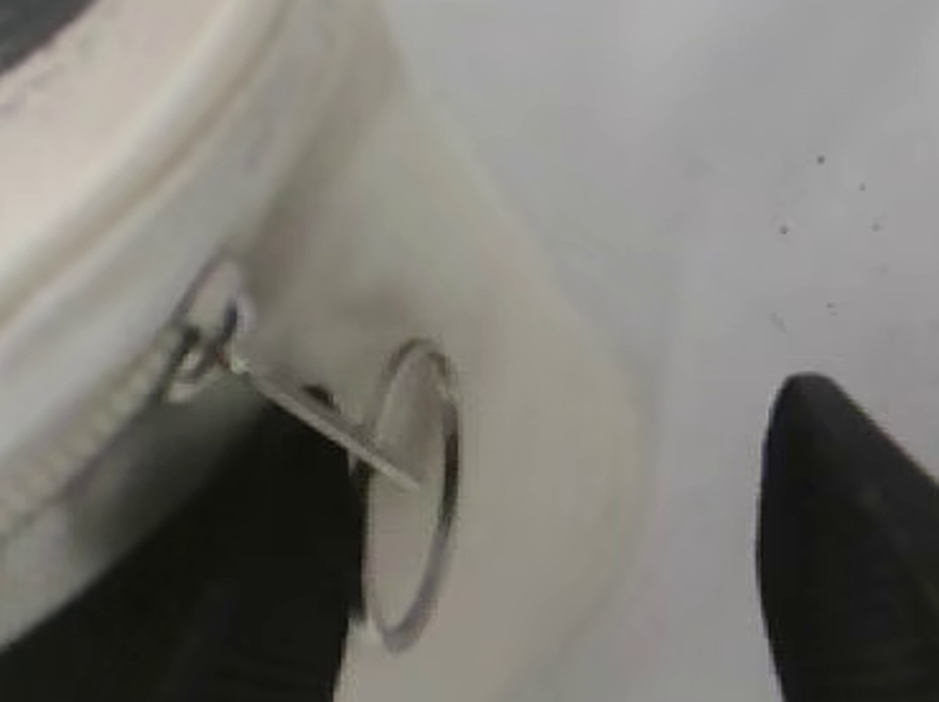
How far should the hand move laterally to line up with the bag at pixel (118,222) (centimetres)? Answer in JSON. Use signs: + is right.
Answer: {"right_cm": -2.8}
